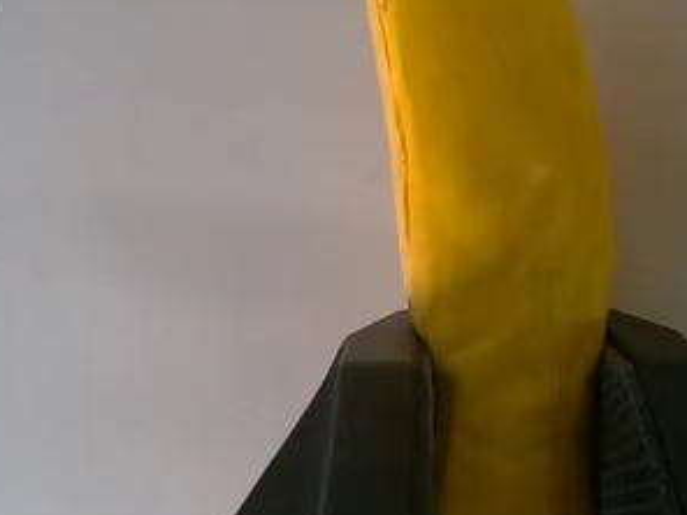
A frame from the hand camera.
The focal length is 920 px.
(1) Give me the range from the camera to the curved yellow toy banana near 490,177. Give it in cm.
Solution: 7.8 cm
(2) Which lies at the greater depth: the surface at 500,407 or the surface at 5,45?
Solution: the surface at 5,45
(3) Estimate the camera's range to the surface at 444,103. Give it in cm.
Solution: 7.8 cm
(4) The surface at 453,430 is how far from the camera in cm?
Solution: 8.0 cm
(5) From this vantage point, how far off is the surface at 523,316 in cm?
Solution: 7.9 cm
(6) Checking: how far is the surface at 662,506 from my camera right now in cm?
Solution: 6.4 cm
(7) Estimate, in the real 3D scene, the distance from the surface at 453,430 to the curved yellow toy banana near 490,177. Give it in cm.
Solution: 2.2 cm
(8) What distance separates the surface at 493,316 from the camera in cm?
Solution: 7.8 cm
